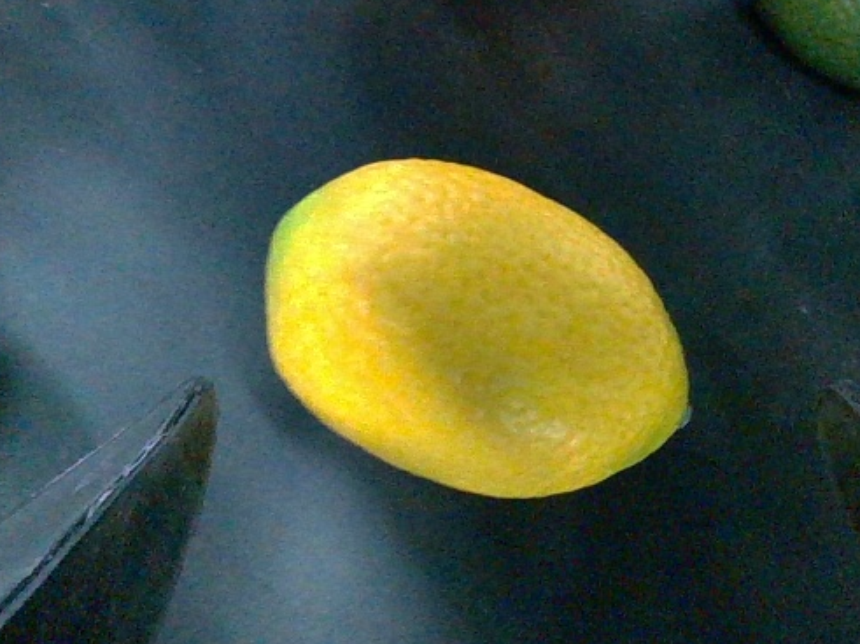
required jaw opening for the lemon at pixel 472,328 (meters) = 0.056
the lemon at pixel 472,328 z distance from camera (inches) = 4.4
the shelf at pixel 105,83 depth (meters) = 0.175
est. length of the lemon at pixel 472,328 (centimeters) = 8.3
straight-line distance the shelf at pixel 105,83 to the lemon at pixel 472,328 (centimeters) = 12.3
